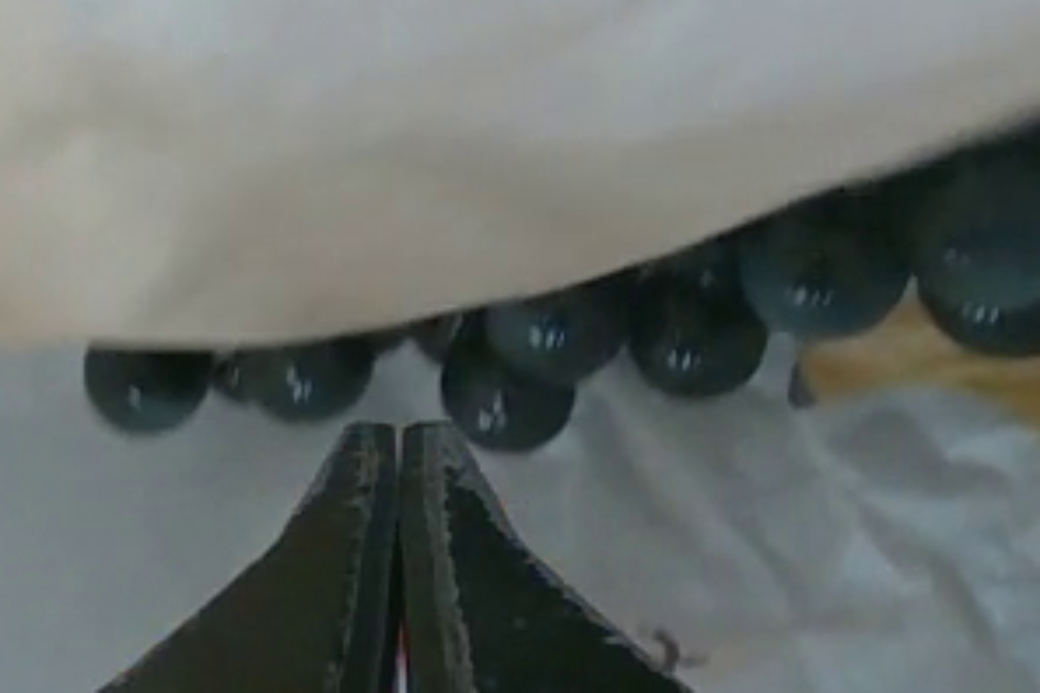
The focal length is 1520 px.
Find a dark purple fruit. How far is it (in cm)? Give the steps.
Pixel: (698, 330)
Edges: (632, 325), (760, 359)
Size in the image = √((760 − 632)² + (359 − 325)²) = 132 px
Physical size ≈ 1.7 cm
Distance = focal length × physical size ÷ size in the image = 1520 × 1.7 ÷ 132 = 19.6 cm
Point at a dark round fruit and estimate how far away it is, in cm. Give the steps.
Pixel: (512, 407)
Edges: (442, 377), (559, 433)
Size in the image = √((559 − 442)² + (433 − 377)²) = 130 px
Physical size ≈ 1.8 cm
Distance = focal length × physical size ÷ size in the image = 1520 × 1.8 ÷ 130 = 21.0 cm
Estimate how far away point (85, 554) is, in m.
0.258
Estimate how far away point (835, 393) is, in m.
0.193
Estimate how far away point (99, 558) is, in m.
0.257
